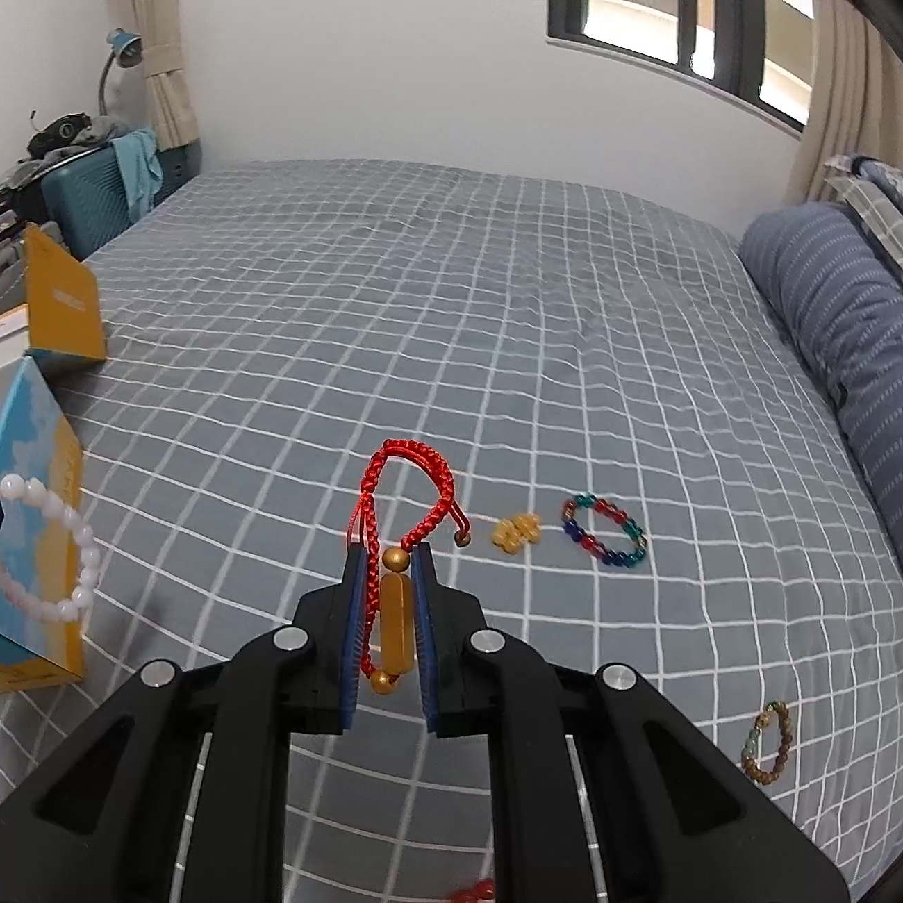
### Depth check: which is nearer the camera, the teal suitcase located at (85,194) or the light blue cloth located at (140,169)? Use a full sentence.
The nearer to the camera, of the teal suitcase located at (85,194) and the light blue cloth located at (140,169), is the teal suitcase.

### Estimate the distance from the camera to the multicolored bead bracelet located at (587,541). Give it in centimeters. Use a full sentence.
The depth of the multicolored bead bracelet located at (587,541) is 28.0 cm.

